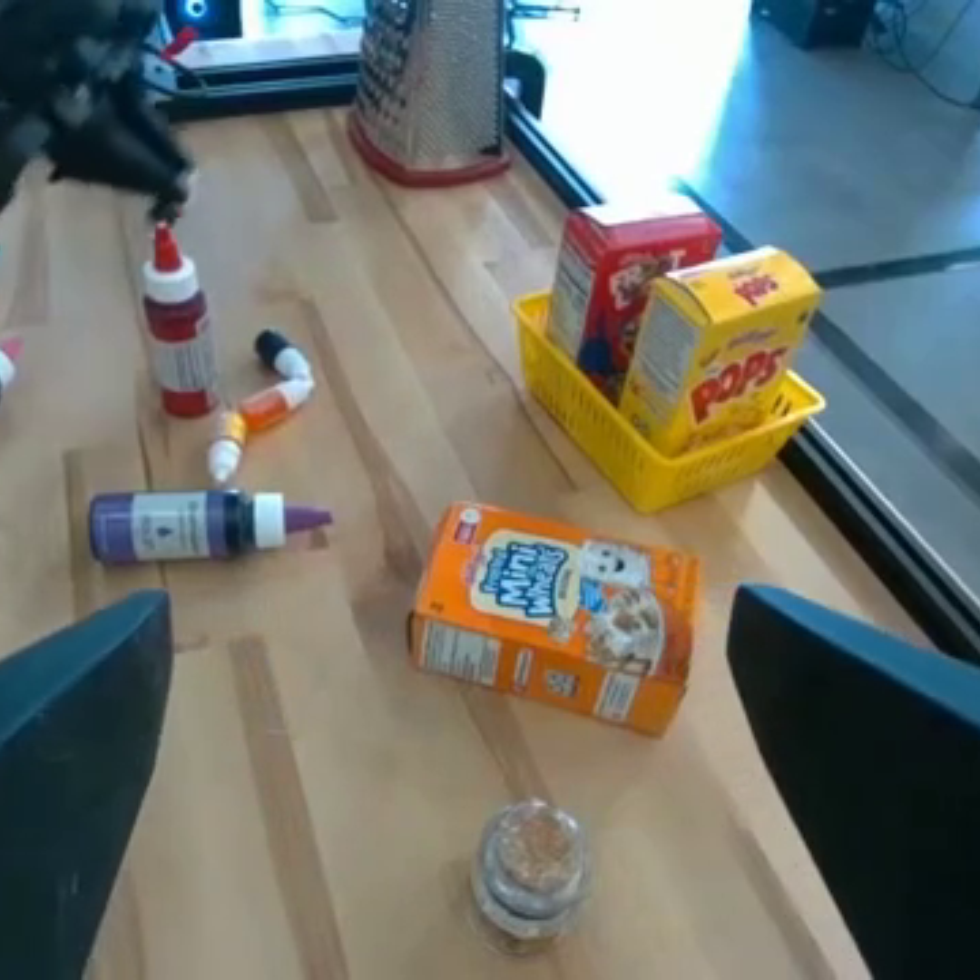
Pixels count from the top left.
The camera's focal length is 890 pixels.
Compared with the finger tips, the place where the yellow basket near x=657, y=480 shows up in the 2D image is higher.
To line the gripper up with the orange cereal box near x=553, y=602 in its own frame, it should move 62 mm right and 133 mm down.
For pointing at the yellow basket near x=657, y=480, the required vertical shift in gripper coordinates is down.
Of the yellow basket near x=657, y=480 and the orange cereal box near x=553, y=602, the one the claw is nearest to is the orange cereal box.
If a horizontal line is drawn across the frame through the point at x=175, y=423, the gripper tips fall below it.
